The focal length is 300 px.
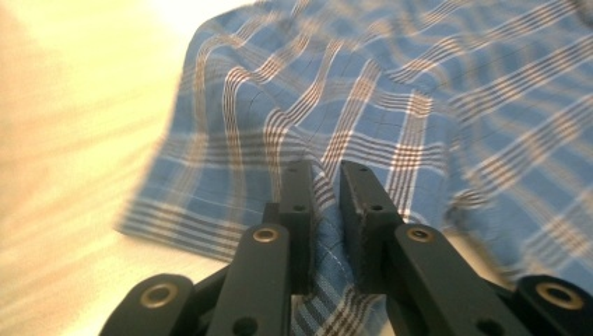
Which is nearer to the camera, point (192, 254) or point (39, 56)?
point (192, 254)

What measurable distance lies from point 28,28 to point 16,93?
0.213 feet

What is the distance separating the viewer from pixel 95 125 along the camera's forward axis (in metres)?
0.177

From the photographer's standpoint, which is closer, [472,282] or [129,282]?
[472,282]

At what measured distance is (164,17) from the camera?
23.5cm

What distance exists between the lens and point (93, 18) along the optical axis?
228mm

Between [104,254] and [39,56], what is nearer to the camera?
[104,254]

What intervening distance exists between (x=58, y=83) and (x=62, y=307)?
0.461 feet

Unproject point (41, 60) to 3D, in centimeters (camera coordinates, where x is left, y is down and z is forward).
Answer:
(16.9, -7.1, 20.0)

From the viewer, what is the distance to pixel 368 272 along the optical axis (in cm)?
7.8

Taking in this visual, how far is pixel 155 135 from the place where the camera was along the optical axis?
177 millimetres

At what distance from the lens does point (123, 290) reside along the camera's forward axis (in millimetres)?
132

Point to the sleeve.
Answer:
(308,140)

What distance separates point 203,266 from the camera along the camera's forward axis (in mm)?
121

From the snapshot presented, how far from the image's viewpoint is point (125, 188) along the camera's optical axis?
0.157 metres

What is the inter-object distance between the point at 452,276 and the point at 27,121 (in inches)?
8.84

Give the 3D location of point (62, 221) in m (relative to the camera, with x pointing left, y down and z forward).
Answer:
(0.113, 0.026, 0.145)
